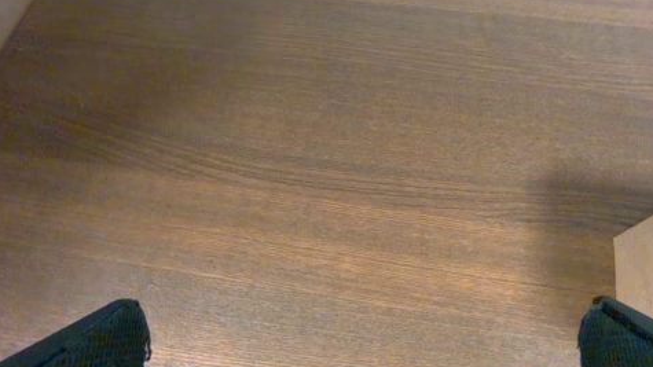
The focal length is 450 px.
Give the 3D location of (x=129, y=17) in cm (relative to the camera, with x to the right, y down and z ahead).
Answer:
(-26.0, -22.2, 61.1)

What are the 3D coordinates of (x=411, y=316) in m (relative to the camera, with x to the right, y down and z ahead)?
(0.080, 0.125, 0.417)

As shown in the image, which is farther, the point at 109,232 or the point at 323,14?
the point at 323,14

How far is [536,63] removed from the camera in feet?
1.66

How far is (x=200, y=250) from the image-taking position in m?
0.47

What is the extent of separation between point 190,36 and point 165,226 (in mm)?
253

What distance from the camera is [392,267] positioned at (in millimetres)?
437

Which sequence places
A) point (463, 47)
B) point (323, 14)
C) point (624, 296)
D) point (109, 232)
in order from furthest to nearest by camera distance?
point (323, 14) > point (463, 47) > point (109, 232) > point (624, 296)

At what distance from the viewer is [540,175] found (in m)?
0.45

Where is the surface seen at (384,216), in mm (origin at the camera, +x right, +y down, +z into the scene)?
(60, 34, 458)

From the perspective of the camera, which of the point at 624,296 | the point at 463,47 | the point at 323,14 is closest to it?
the point at 624,296

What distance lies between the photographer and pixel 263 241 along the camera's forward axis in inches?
18.29

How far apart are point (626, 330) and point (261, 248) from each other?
1.331 feet

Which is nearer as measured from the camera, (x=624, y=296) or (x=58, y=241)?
(x=624, y=296)

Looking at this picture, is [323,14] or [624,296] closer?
[624,296]

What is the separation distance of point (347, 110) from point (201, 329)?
27.2 cm

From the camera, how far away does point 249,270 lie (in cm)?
45.5

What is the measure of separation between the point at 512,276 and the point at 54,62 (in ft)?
1.98

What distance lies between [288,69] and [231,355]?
0.32 m

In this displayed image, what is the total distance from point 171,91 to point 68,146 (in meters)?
0.13

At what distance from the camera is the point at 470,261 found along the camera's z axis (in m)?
0.43

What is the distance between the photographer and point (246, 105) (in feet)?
1.75

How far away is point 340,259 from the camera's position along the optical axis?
0.45 m
